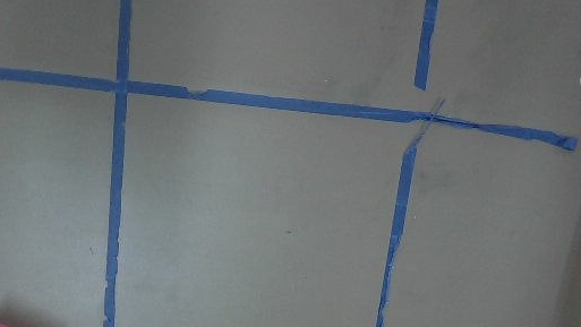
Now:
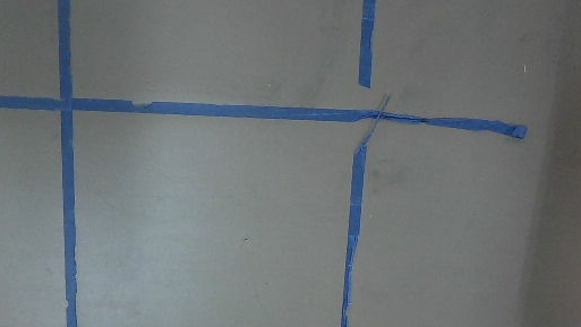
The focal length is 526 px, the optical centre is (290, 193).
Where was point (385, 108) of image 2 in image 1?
[439, 111]
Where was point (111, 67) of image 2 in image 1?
[169, 52]
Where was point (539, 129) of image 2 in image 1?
out of view
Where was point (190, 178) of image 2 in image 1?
[239, 167]
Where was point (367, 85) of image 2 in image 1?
[422, 87]
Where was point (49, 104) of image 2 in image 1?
[104, 85]
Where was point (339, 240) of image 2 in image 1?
[381, 239]
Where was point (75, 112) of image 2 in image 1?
[130, 95]
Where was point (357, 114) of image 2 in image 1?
[410, 115]
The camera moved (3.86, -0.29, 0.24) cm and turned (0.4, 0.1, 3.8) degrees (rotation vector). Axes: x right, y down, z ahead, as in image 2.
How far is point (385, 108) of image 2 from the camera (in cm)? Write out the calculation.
Match in image 1: (439, 111)
Lens distortion: small
Without the rotation = (439, 111) rotated by (-0.4, -0.1, -3.8) degrees = (432, 105)
Disparity in x = 432 - 385 = 47 px
Pixels from centre = 432 - 290 = 142 px
Depth = (focal length * move right - pixels from centre * move ahead) / disparity = (526 * 3.86 - 142 * 0.24) / 47 = (2030.36 - 34.08) / 47 = 1996.28 / 47 = 42.5 cm
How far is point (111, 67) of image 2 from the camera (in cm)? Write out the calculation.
Match in image 1: (169, 52)
Lens distortion: small
Without the rotation = (169, 52) rotated by (-0.4, -0.1, -3.8) degrees = (159, 64)
Disparity in x = 159 - 111 = 48 px
Pixels from centre = 159 - 290 = -131 px
Depth = (focal length * move right - pixels from centre * move ahead) / disparity = (526 * 3.86 - (-131) * 0.24) / 48 = (2030.36 - (-31.44)) / 48 = 2061.8 / 48 = 43.0 cm
